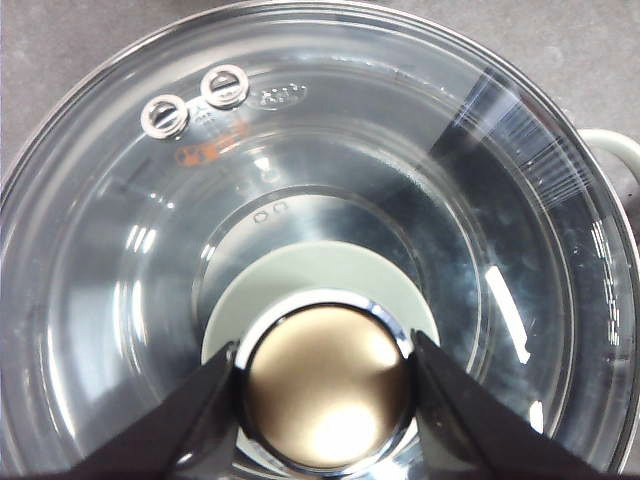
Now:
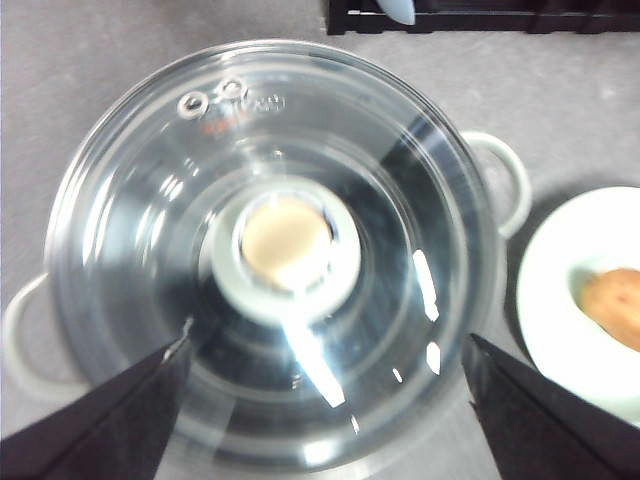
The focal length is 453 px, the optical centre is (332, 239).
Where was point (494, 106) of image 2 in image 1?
[581, 68]
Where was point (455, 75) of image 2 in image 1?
[528, 26]
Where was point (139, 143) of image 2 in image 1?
[88, 175]
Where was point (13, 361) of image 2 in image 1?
out of view
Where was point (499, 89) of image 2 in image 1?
[587, 44]
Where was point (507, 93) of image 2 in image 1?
[598, 49]
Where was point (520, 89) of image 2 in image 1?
[615, 43]
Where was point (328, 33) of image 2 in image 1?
out of view
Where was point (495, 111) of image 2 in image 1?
[582, 74]
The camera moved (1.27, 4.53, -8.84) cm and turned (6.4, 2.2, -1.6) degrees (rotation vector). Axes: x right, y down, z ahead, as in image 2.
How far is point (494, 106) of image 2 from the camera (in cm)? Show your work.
In image 1: (581, 68)
Lens distortion: small
With the camera's turn undone = (581, 68) rotated by (-6.4, -2.2, 1.6) degrees = (555, 133)
Shift in x = 555 - 494 = 61 px
Pixels from centre = 555 - 332 = 223 px
Depth = (focal length · move right - pixels from centre · move ahead) / shift = (453 · 1.27 - 223 · (-8.84)) / 61 = (575.31 - (-1971.32)) / 61 = 2546.63 / 61 = 41.7 cm
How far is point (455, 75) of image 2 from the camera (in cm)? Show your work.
In image 1: (528, 26)
Lens distortion: small
With the camera's turn undone = (528, 26) rotated by (-6.4, -2.2, 1.6) degrees = (505, 93)
Shift in x = 505 - 455 = 50 px
Pixels from centre = 505 - 332 = 173 px
Depth = (focal length · move right - pixels from centre · move ahead) / shift = (453 · 1.27 - 173 · (-8.84)) / 50 = (575.31 - (-1529.32)) / 50 = 2104.63 / 50 = 42.1 cm
